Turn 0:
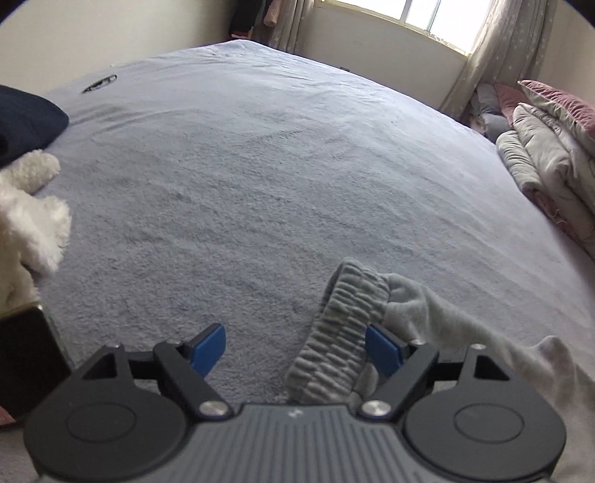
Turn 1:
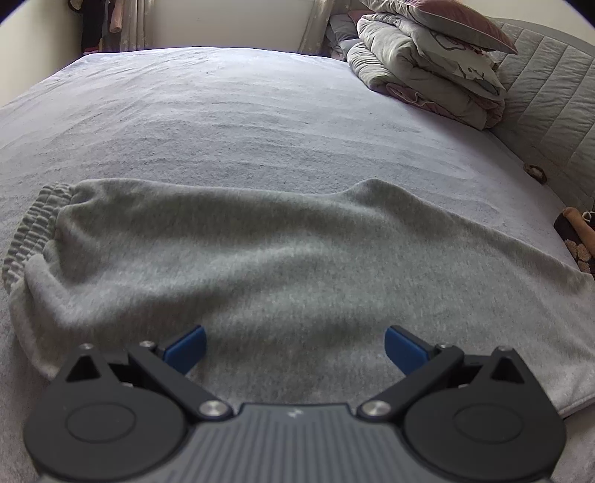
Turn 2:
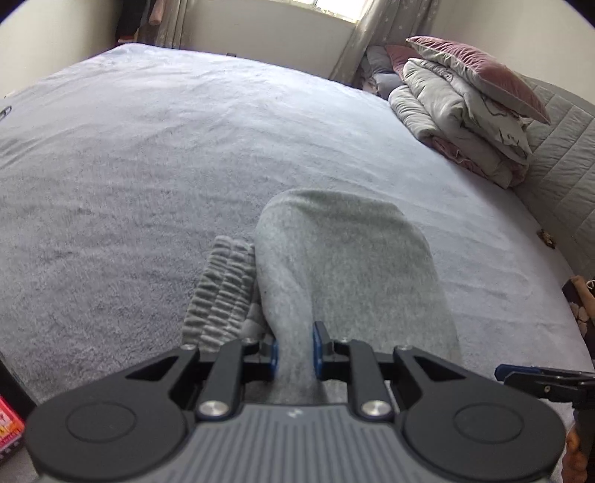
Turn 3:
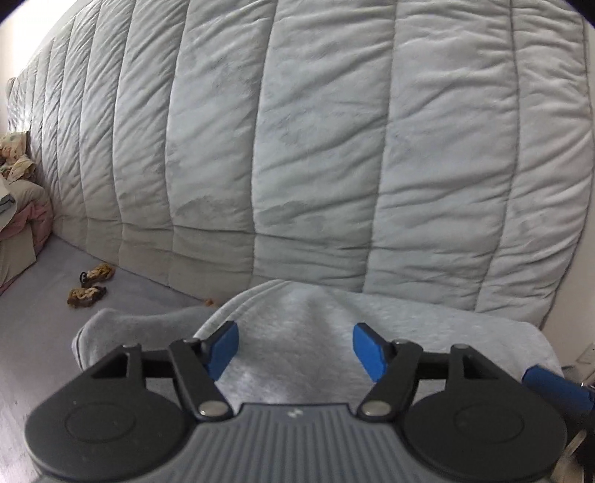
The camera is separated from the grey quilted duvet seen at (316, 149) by 272 mm.
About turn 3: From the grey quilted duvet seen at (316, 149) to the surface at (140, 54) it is 334 mm.
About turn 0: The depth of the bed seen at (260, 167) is 328 mm.
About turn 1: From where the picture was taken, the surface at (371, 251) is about 227 mm away.
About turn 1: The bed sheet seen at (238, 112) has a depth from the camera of 412 mm.
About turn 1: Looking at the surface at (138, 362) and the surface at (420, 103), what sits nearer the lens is the surface at (138, 362).
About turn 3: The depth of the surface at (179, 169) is 344 mm.
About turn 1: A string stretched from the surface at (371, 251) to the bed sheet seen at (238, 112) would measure 344 mm.
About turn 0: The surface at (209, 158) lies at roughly 315 mm from the camera.
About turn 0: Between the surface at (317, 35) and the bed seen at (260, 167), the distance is 2290 mm.
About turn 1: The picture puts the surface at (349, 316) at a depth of 181 mm.
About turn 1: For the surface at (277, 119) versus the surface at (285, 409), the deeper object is the surface at (277, 119).
